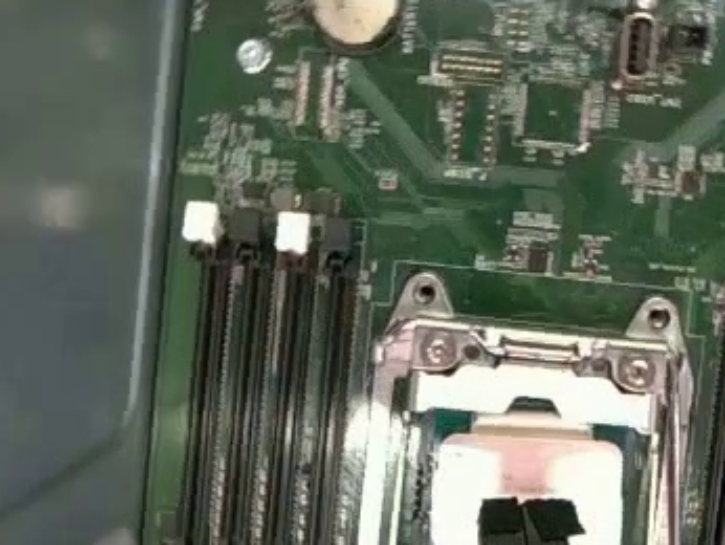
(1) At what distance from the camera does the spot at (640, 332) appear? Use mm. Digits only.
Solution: 192
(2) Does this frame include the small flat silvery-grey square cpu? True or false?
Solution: True
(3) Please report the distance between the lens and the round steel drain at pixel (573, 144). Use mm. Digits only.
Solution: No round steel drain in this image
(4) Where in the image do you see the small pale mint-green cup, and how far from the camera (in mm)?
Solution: Small pale mint-green cup not found
